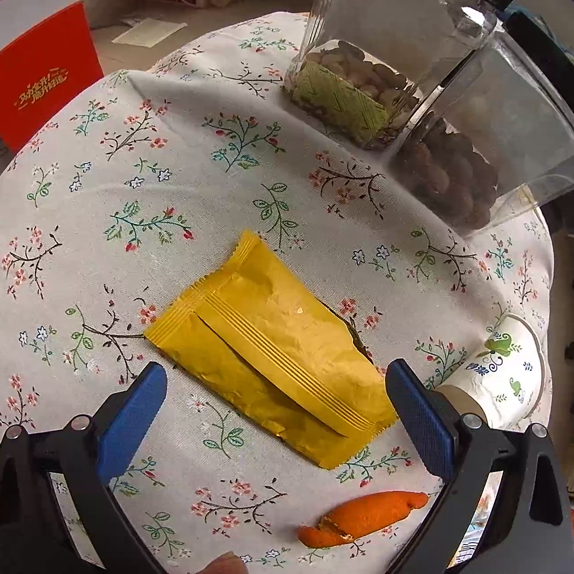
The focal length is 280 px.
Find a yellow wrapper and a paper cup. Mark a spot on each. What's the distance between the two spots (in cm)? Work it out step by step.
Yellow wrapper: at (248, 328), depth ≈ 12.6 cm
Paper cup: at (501, 376), depth ≈ 11.4 cm
Difference across the image ≈ 14.8 cm
Depth difference = 12.6 - 11.4 = 1.2 cm
Total distance = √(difference across the image² + depth difference²) = √(14.8² + 1.2²) = 14.8 cm
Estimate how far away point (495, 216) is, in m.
0.15
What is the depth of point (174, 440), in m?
0.12
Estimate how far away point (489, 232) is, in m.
0.18
